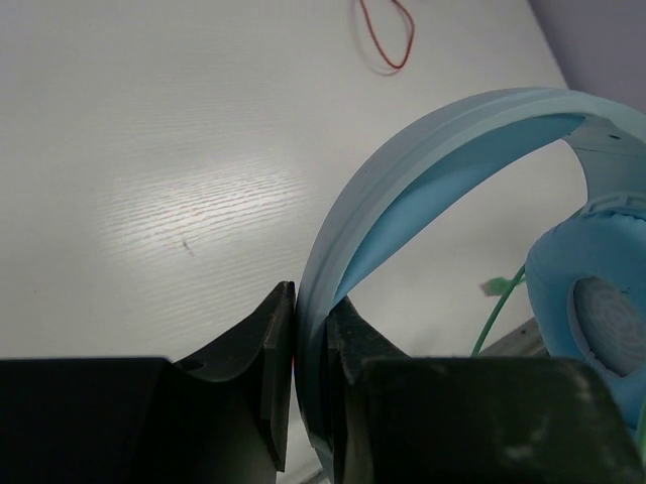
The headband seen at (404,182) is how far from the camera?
About 111mm.
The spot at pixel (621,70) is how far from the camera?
About 600mm.
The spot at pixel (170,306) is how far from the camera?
About 283mm.
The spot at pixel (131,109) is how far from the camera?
About 307mm.
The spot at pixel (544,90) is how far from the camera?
About 121mm.
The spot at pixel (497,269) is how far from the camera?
About 450mm.
